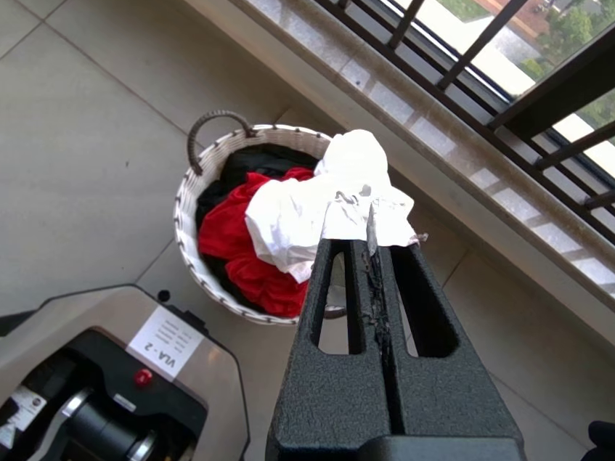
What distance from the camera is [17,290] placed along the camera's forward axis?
35.76 inches

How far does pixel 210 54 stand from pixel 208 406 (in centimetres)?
70.0

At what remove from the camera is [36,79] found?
0.956m

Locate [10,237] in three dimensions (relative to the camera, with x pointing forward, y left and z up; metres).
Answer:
(0.918, 0.575, -0.013)

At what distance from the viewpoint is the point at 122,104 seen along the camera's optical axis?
0.964 m

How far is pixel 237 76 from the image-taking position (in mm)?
994

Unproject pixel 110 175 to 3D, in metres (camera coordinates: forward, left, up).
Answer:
(0.944, 0.394, 0.110)

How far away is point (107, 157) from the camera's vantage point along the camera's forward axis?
0.948 m

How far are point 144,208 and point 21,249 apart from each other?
0.795ft

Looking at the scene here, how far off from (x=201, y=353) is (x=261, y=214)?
0.292 meters

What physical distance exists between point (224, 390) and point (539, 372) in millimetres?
691

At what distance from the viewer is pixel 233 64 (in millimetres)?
996

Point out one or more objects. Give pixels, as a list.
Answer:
- laundry basket (188,205)
- garment (330,205)

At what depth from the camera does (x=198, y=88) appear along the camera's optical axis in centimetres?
98.2

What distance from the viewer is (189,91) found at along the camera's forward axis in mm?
979
